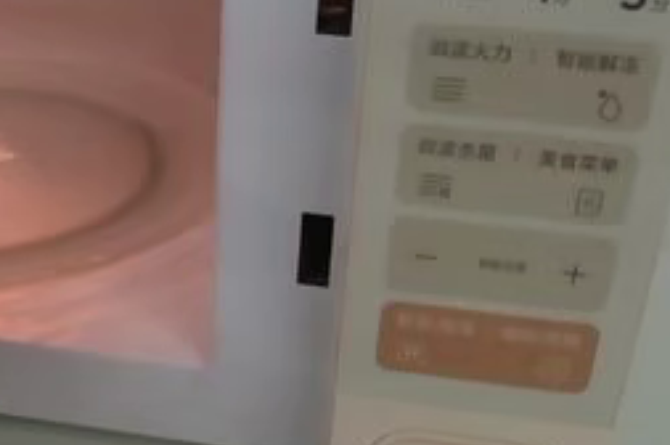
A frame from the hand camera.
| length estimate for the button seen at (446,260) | 63 mm |
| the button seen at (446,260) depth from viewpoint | 312 mm |
